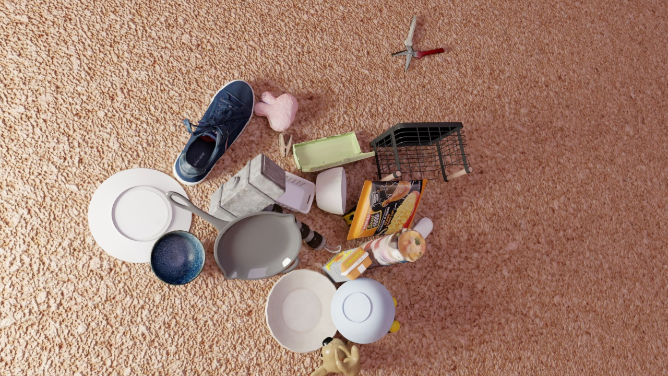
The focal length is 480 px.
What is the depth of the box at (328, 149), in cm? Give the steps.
Edge pixels: (297, 168), (374, 151)
Physical size: about 20.2 cm
Apparent size = sqrt((374 - 297)^2 + (168 - 151)^2) = 79 px
Distance from the camera = focal length * physical size / apparent size = 480 * 20.2 / 79 = 122.7 cm
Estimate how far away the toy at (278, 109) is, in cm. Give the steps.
Edge pixels: (253, 108), (298, 108)
Physical size: about 11.1 cm
Apparent size = 298 - 253 = 45 px
Distance from the camera = focal length * physical size / apparent size = 480 * 11.1 / 45 = 118.4 cm
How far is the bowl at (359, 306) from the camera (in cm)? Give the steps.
Edge pixels: (362, 278), (362, 343)
Physical size: about 14.8 cm
Apparent size = 343 - 278 = 65 px
Distance from the camera = focal length * physical size / apparent size = 480 * 14.8 / 65 = 109.3 cm
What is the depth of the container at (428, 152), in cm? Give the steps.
Edge pixels: (370, 145), (466, 145)
Physical size: about 25.4 cm
Apparent size = 466 - 370 = 96 px
Distance from the camera = focal length * physical size / apparent size = 480 * 25.4 / 96 = 127.0 cm
